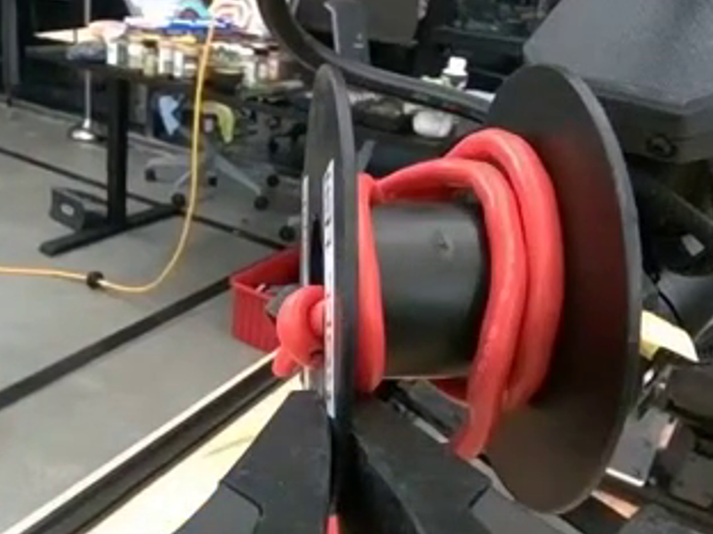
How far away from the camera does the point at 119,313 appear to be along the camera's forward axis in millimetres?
2467

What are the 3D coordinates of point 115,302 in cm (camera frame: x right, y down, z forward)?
(-86.4, 12.6, 255.1)

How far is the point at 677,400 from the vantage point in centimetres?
61.7

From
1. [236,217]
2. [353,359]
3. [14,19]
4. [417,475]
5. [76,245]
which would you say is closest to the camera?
[417,475]

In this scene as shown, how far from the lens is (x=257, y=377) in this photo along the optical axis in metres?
0.718

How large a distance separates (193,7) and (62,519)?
2.317 m

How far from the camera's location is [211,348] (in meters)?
2.363

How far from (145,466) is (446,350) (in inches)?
20.08

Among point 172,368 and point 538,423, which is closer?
point 538,423

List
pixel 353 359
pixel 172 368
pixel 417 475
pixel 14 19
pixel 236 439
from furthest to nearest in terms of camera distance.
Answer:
pixel 14 19 > pixel 172 368 > pixel 236 439 > pixel 353 359 > pixel 417 475

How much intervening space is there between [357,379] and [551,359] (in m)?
0.042

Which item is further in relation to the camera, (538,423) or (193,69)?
(193,69)

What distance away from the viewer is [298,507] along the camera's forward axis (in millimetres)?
67

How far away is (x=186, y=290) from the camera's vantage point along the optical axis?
2713mm

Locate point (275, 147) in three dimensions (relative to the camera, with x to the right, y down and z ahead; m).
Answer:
(-0.425, -0.610, 3.783)

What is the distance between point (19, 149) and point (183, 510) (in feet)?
12.790

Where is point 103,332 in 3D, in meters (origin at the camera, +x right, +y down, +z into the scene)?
(-0.831, 0.213, 2.333)

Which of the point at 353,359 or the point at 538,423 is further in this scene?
the point at 538,423

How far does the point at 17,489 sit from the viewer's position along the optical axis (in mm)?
1608

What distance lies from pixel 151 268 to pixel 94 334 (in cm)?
58.2

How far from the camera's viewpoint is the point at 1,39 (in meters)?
4.706

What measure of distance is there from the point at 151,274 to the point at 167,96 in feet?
4.080

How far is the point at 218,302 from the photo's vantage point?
8.794ft
